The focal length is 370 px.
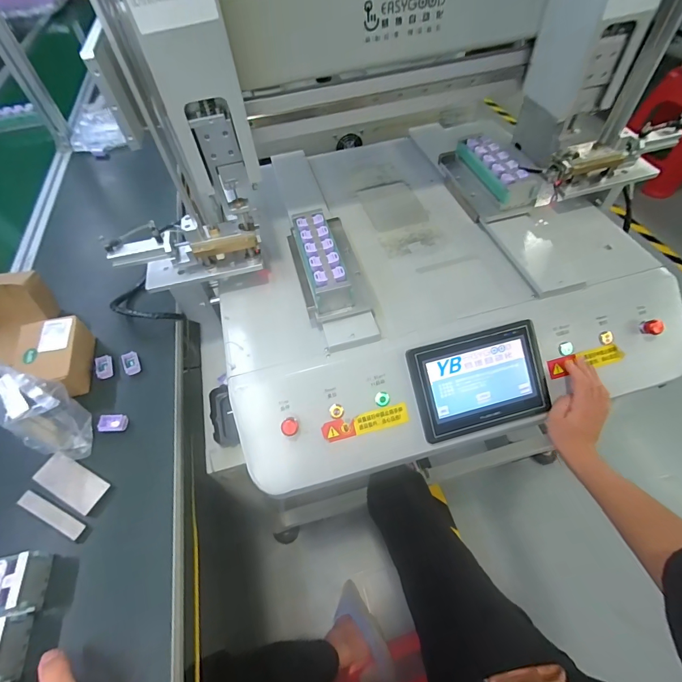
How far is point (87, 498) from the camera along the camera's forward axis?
0.491 meters

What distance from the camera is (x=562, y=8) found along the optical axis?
507 mm

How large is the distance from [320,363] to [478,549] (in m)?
0.944

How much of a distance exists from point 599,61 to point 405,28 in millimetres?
265

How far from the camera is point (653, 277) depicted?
60.5 cm

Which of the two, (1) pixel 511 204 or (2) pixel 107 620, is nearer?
(2) pixel 107 620

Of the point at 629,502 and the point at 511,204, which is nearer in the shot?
the point at 629,502

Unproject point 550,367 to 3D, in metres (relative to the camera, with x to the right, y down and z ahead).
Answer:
(0.331, 0.042, 0.593)

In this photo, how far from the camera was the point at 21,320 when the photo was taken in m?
0.705

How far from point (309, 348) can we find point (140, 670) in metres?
0.421

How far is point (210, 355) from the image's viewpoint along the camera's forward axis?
29.09 inches

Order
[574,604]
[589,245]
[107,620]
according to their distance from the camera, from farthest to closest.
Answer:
[574,604], [589,245], [107,620]

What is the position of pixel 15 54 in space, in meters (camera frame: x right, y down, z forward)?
(-0.779, -0.685, 0.895)

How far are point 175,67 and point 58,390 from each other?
0.412 m

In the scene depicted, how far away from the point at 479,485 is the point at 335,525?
0.473 meters

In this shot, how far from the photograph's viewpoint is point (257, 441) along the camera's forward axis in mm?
534

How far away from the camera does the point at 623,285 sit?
0.607m

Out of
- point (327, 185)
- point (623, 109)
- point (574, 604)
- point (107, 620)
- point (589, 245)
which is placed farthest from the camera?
point (574, 604)

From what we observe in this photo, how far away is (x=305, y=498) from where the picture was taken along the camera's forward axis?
3.541 feet

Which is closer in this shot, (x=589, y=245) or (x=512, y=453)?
(x=589, y=245)

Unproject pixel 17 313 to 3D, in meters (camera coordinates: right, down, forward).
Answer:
(-0.610, -0.051, 0.704)

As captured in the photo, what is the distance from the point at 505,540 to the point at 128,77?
1350 millimetres

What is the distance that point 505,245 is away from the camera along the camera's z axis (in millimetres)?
645
